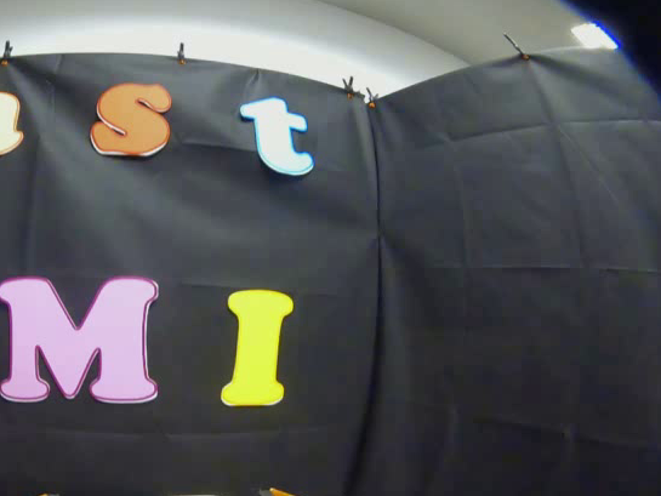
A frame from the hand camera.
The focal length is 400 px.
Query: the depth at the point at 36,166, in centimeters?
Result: 73.5 centimeters
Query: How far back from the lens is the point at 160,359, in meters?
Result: 0.777 meters
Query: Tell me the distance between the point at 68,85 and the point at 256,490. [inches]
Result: 53.3 inches
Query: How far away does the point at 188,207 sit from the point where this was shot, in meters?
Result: 0.903 meters
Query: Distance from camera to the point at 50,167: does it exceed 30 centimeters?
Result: yes
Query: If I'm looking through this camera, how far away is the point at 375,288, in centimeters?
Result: 112.4 centimeters
